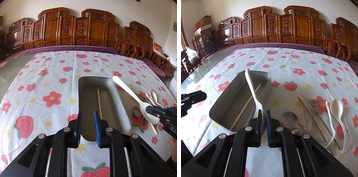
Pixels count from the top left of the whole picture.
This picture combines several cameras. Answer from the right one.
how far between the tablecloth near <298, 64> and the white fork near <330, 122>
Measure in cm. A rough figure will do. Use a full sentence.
Measured in 3D, the distance from the tablecloth near <298, 64> to the white fork near <330, 122> is 32 cm.

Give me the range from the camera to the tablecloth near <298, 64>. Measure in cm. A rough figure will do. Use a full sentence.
The depth of the tablecloth near <298, 64> is 41 cm.

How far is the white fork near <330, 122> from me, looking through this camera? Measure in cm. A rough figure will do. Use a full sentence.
From the lens, the white fork near <330, 122> is about 18 cm away.

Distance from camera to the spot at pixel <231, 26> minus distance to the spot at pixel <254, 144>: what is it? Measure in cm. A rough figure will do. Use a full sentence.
The spot at pixel <231, 26> is more remote from the camera than the spot at pixel <254, 144> by 112 cm.

